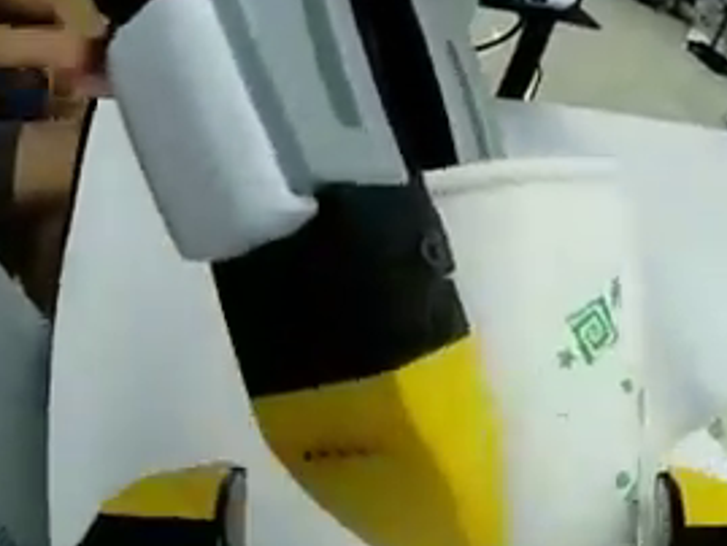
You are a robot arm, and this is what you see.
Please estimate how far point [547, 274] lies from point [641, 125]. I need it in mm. Around 675 millimeters, point to point.
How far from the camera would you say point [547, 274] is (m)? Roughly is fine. 0.08 meters or so.
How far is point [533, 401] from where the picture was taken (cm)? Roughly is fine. Looks like 8 centimeters.
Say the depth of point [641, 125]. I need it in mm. The camera is 642 millimeters from point [641, 125].
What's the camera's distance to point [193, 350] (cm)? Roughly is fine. The depth is 30 centimeters.
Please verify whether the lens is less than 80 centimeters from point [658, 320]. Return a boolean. True
